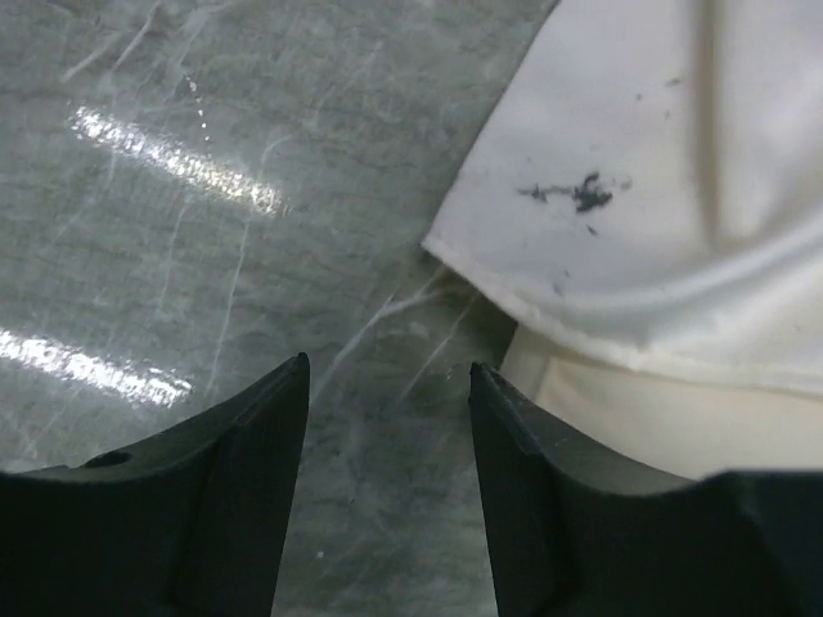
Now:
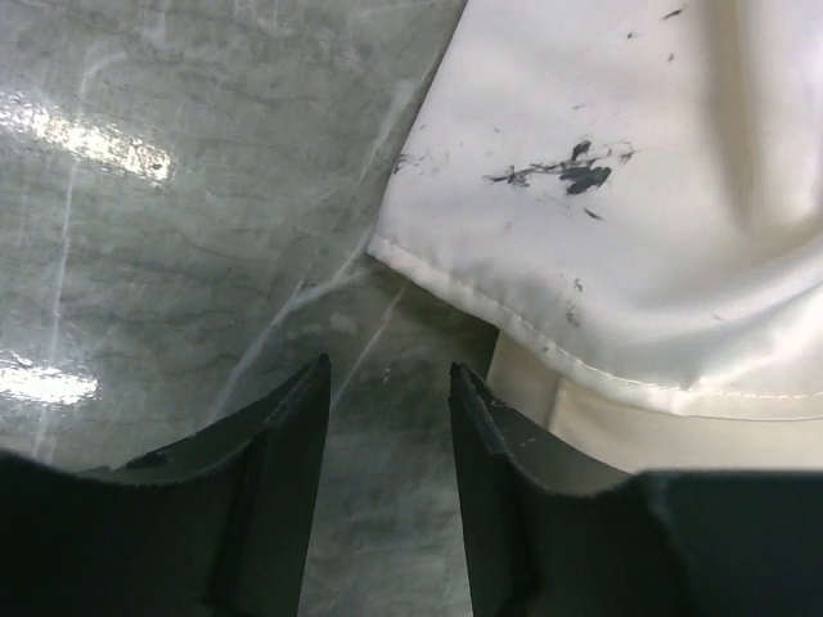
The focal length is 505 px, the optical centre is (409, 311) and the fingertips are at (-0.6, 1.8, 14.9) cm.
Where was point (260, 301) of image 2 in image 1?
[360, 307]
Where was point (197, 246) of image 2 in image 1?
[322, 264]
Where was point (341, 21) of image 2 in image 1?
[435, 111]
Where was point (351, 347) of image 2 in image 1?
[424, 349]
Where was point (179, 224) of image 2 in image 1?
[312, 249]
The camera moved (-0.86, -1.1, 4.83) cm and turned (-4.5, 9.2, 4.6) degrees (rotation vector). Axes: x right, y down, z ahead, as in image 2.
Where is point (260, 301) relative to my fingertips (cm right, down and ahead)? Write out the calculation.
Match in image 1: (360, 307)
Lens distortion: small
Without the rotation = (360, 307) rotated by (4.5, -9.2, -4.6) degrees = (274, 274)
Parallax in y = 274 - 301 = -27 px
Pixels from centre = 274 - 311 = -37 px
Depth = (focal length * move down - pixels from centre * move ahead) / parallax = (505 * (-1.1) - (-37) * 4.83) / (-27) = (-555.5 - (-178.71)) / (-27) = -376.79 / (-27) = 14.0 cm
Right of the camera = (x - centre x) * depth / focal length = (260 - 409) * 14.0 / 505 = -4.1 cm
Down from the camera = (y - centre y) * depth / focal length = (301 - 311) * 14.0 / 505 = -0.3 cm
Offset = (right, down, depth) - fingertips = (-4.1, -0.3, 14.0) - (-0.6, 1.8, 14.9) = (-3.5, -2.1, -0.9) cm
Between the fingers? no
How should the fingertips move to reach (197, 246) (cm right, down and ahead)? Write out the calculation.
Match in image 1: (322, 264)
Lens distortion: small
Without the rotation = (322, 264) rotated by (4.5, -9.2, -4.6) degrees = (229, 232)
Parallax in x = 229 - 197 = 32 px
Pixels from centre = 229 - 409 = -180 px
Depth = (focal length * move right - pixels from centre * move ahead) / parallax = (505 * (-0.86) - (-180) * 4.83) / 32 = (-434.3 - (-869.4)) / 32 = 435.1 / 32 = 13.6 cm
Right of the camera = (x - centre x) * depth / focal length = (197 - 409) * 13.6 / 505 = -5.7 cm
Down from the camera = (y - centre y) * depth / focal length = (246 - 311) * 13.6 / 505 = -1.8 cm
Offset = (right, down, depth) - fingertips = (-5.7, -1.8, 13.6) - (-0.6, 1.8, 14.9) = (-5.1, -3.6, -1.3) cm
Between the fingers? no
